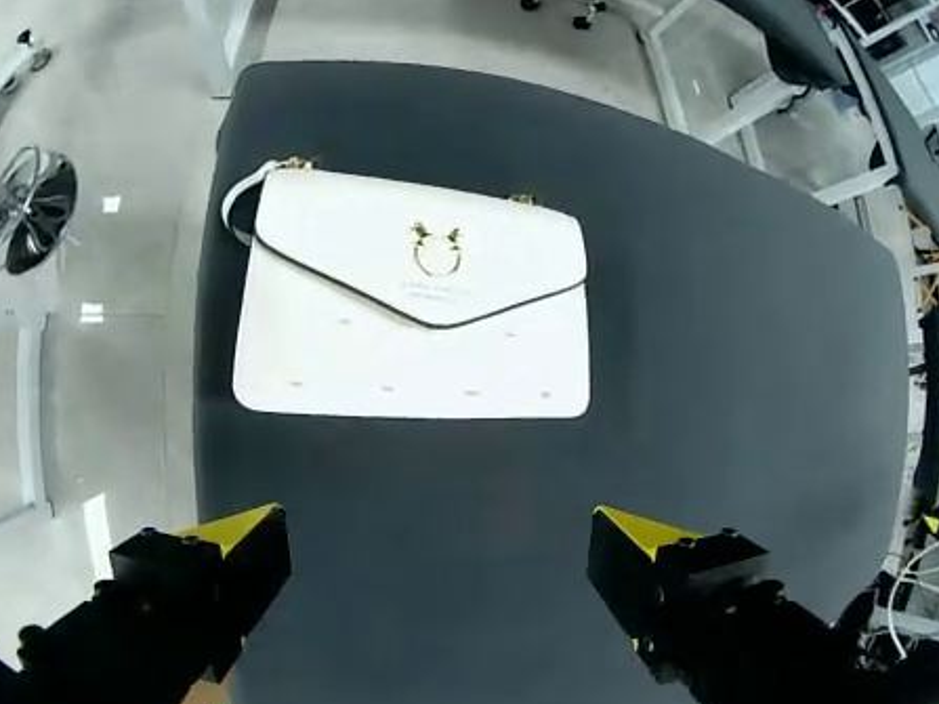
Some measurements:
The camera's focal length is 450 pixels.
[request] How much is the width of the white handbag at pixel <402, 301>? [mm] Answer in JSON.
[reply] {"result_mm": 126}
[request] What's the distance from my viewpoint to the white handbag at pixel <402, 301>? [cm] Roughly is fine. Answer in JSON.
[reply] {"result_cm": 22}
